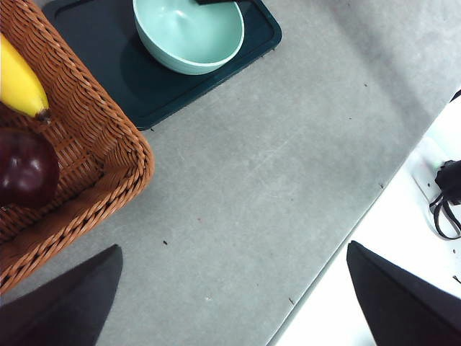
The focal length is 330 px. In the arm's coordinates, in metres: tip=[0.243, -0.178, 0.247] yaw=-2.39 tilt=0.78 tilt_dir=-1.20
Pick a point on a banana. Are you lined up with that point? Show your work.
Banana: at (23, 94)
Where the gripper would land if it went straight down: (159, 278)
Offset right in the image ≈ -0.129 m
Offset up in the image ≈ 0.141 m
Image right, in the arm's axes = (cos(yaw), sin(yaw)) = (cos(-2.39), sin(-2.39)) = (-0.731, -0.683)
Image up, in the arm's axes = (-sin(yaw), cos(yaw)) = (0.683, -0.731)
Move = offset right × image right + offset up × image up = -0.129 × (-0.731, -0.683) + 0.141 × (0.683, -0.731) = (0.191, -0.015) m
Goal = tip + move = (0.243, -0.178) + (0.191, -0.015) = (0.434, -0.193) m
Length of the move = √(0.191² + (-0.015)²) = 0.192 m
Lined up (within 0.02 m)? 0.192 ≥ 0.02, so no
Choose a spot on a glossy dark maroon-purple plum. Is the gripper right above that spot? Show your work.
Glossy dark maroon-purple plum: at (29, 167)
Where the gripper would land if it went straight down: (159, 278)
Offset right in the image ≈ -0.110 m
Offset up in the image ≈ 0.074 m
Image right, in the arm's axes = (cos(yaw), sin(yaw)) = (cos(-2.39), sin(-2.39)) = (-0.731, -0.683)
Image up, in the arm's axes = (-sin(yaw), cos(yaw)) = (0.683, -0.731)
Move = offset right × image right + offset up × image up = -0.110 × (-0.731, -0.683) + 0.074 × (0.683, -0.731) = (0.131, 0.021) m
Goal = tip + move = (0.243, -0.178) + (0.131, 0.021) = (0.374, -0.157) m
Length of the move = √(0.131² + 0.021²) = 0.133 m
Lined up (within 0.02 m)? 0.133 ≥ 0.02, so no
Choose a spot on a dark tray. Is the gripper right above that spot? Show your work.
Dark tray: at (98, 29)
Where the gripper would land if it went straight down: (159, 278)
Offset right in the image ≈ -0.087 m
Offset up in the image ≈ 0.260 m
Image right, in the arm's axes = (cos(yaw), sin(yaw)) = (cos(-2.39), sin(-2.39)) = (-0.731, -0.683)
Image up, in the arm's axes = (-sin(yaw), cos(yaw)) = (0.683, -0.731)
Move = offset right × image right + offset up × image up = -0.087 × (-0.731, -0.683) + 0.260 × (0.683, -0.731) = (0.241, -0.131) m
Goal = tip + move = (0.243, -0.178) + (0.241, -0.131) = (0.484, -0.309) m
Length of the move = √(0.241² + (-0.131)²) = 0.274 m
Lined up (within 0.02 m)? 0.274 ≥ 0.02, so no
